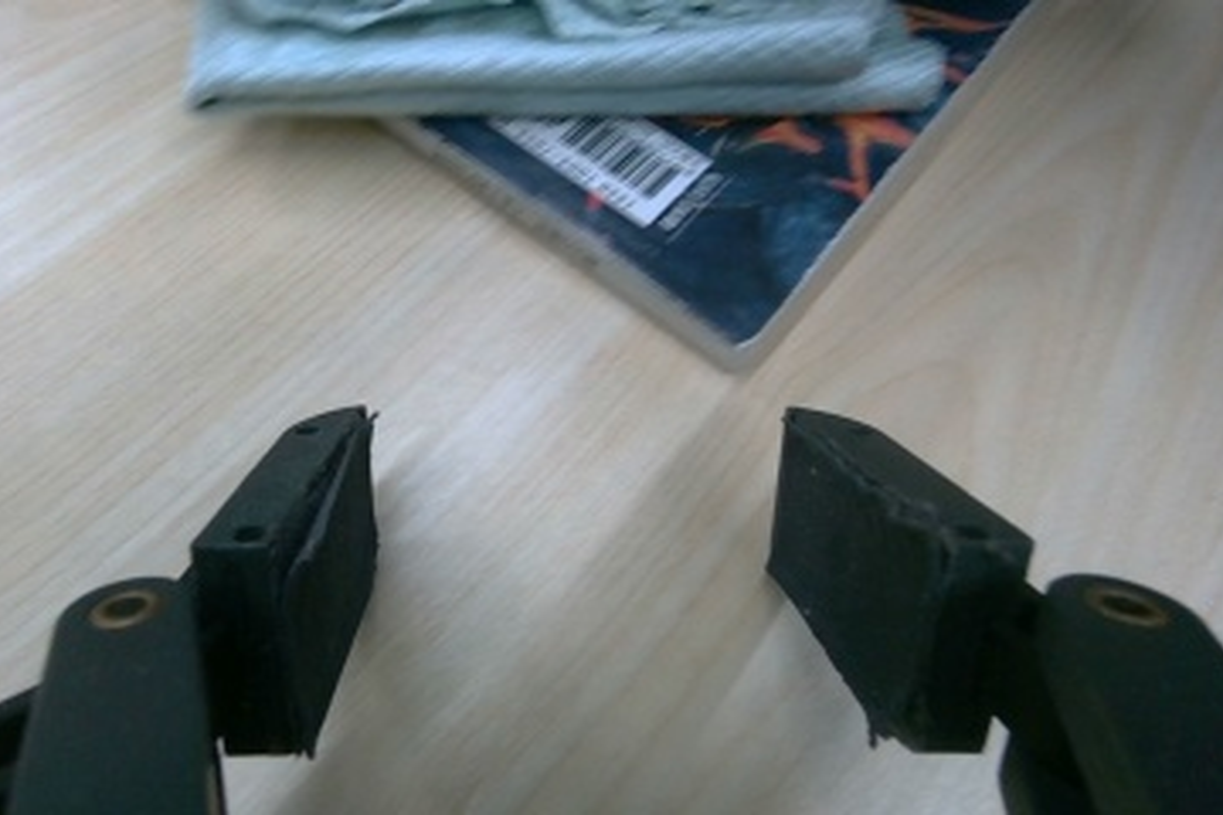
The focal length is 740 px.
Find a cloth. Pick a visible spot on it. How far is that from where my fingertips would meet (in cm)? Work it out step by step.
Where the fingertips would meet: at (582, 456), depth ≈ 11.4 cm
Cloth: at (548, 59), depth ≈ 12.8 cm
Ahead = object depth − fingertip depth = 12.8 − 11.4 = 1.4 cm
Right of the fingertips ≈ -0.5 cm
Down from the fingertips ≈ -6.8 cm
Straight-line distance = √(ahead² + right² + down²) = √(1.4² + (-0.5)² + (-6.8)²) = 7.0 cm
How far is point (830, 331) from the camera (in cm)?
12.8
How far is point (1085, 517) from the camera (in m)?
0.116
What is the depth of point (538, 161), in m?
0.131
